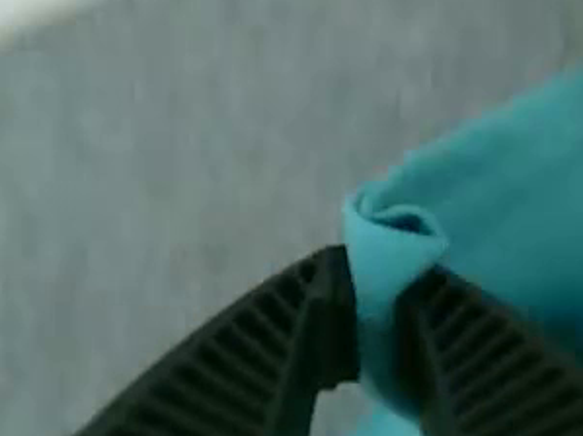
Prompt: please estimate depth for the surface at 439,32
Round it.
Response: about 34 cm

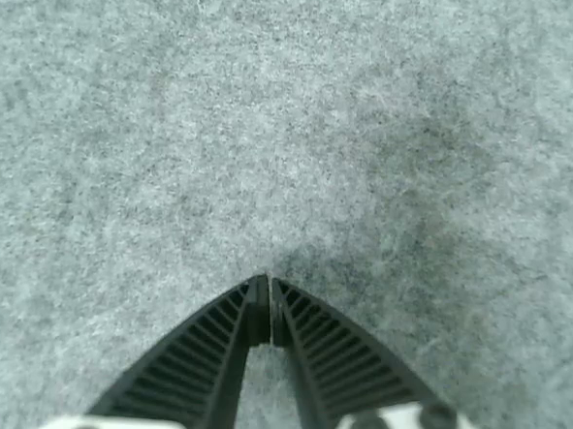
Prompt: please estimate depth for the surface at 537,99
Round it.
Response: about 16 cm

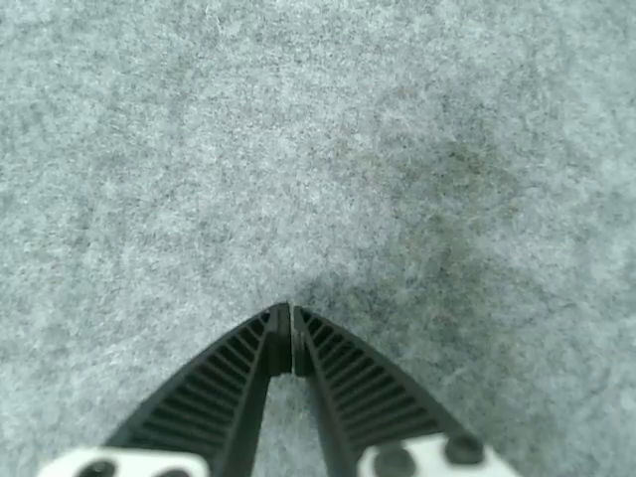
Prompt: please estimate depth for the surface at 192,59
Round it.
Response: about 15 cm

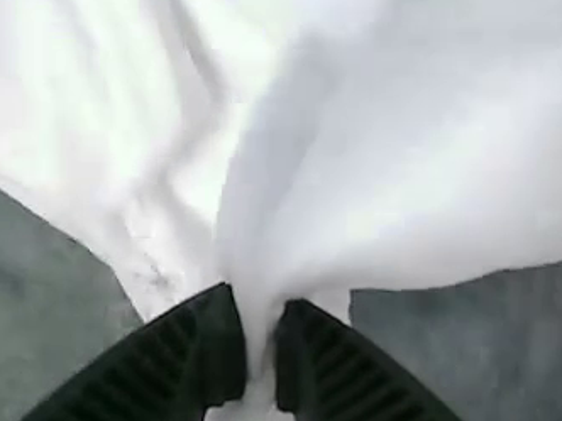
Prompt: please estimate depth for the surface at 171,5
Round it.
Response: about 22 cm

